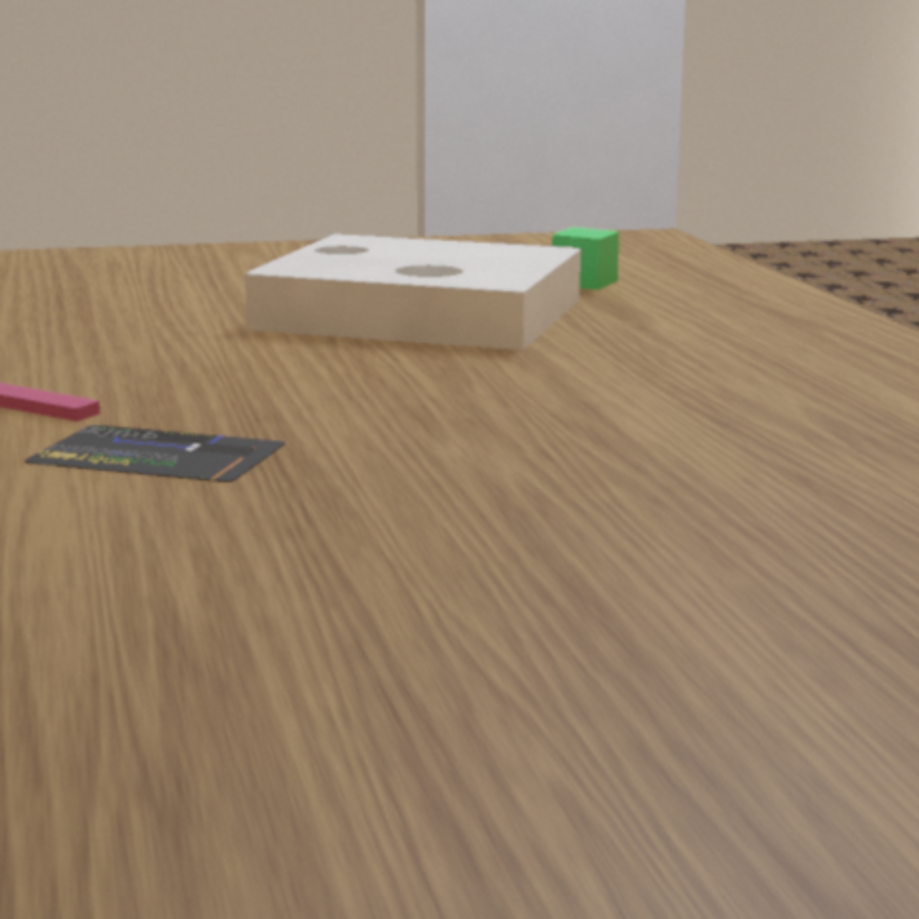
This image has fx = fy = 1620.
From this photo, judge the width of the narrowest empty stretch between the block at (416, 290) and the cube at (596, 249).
about 3.3 cm
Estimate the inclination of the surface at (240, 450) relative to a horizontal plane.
about 0 degrees
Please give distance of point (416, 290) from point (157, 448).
about 21.5 cm
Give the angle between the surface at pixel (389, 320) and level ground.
about 90 degrees
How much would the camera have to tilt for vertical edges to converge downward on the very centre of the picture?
about 73 degrees
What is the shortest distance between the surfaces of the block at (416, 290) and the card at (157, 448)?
about 18.5 cm
